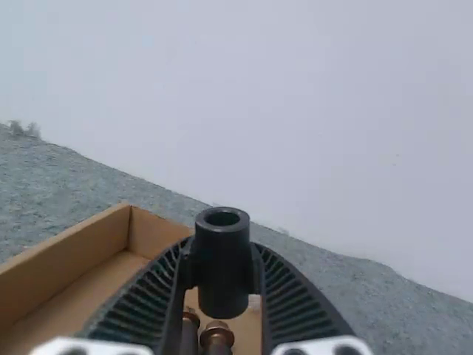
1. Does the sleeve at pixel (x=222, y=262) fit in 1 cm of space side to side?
no
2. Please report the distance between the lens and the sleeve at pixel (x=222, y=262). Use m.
0.111 m.
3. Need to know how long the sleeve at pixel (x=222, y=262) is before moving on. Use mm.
Around 39 mm, longest side.
